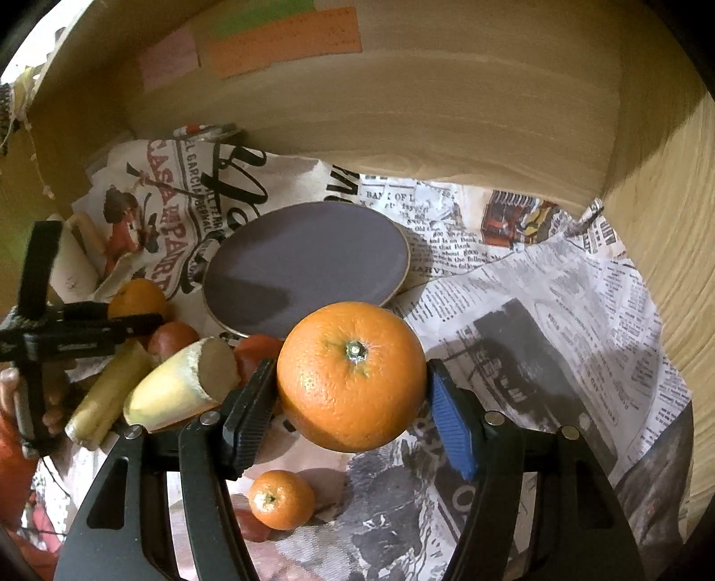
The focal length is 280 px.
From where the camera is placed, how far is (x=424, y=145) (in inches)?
11.24

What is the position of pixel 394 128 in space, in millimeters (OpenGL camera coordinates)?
(53, 199, -281)

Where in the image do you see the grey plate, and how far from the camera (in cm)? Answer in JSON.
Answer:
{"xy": [308, 264], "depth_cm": 26.3}

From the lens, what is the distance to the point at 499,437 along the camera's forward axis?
0.203 feet

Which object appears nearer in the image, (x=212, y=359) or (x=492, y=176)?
(x=212, y=359)

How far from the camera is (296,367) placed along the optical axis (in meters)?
0.10

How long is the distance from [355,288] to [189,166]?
245 millimetres

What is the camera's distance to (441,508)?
109 millimetres

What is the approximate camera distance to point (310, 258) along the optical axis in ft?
0.88

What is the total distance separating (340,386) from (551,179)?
0.34 m

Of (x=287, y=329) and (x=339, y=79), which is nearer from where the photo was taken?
(x=287, y=329)

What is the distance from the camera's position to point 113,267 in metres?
0.32

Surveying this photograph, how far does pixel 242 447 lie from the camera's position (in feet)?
0.22

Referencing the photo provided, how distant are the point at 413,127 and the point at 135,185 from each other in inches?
14.91

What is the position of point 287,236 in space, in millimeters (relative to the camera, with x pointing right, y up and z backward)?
(-69, 65, -290)

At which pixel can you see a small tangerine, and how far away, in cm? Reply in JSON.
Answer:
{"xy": [281, 498], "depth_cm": 10.3}

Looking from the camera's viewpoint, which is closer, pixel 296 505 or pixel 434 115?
pixel 296 505

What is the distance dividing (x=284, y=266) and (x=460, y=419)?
0.735 ft

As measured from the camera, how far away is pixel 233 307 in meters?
0.22

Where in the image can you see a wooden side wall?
[670, 233]
